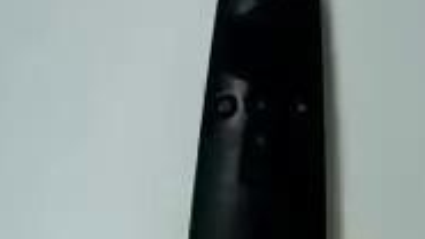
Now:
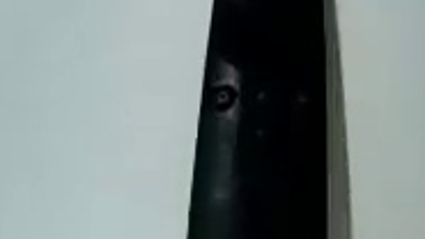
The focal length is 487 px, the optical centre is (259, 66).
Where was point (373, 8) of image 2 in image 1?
[1, 30]
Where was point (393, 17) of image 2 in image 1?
[10, 38]
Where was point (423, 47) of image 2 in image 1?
[14, 64]
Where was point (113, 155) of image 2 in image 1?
out of view
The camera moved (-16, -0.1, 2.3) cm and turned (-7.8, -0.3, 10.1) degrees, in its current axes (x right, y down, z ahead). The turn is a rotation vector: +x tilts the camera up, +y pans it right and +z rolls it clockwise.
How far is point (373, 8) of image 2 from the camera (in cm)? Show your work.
Match in image 1: (1, 30)
Lens distortion: too large to triangulate
Depth ≈ 17.3 cm
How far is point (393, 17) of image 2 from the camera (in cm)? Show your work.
Match in image 1: (10, 38)
Lens distortion: too large to triangulate
Depth ≈ 17.0 cm
